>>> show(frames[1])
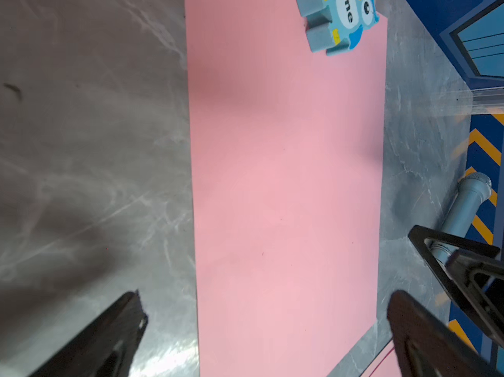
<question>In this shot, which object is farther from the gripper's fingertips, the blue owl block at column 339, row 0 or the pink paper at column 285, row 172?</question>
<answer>the blue owl block</answer>
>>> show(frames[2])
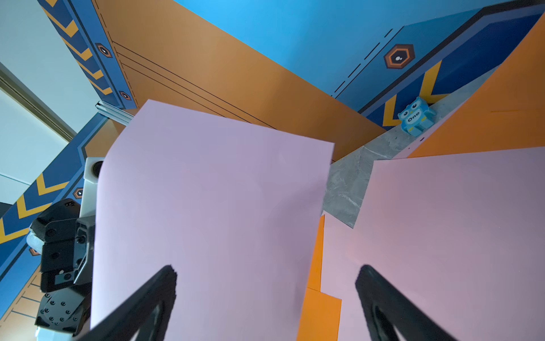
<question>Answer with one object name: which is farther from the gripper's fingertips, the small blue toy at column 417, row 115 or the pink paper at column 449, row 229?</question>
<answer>the small blue toy</answer>
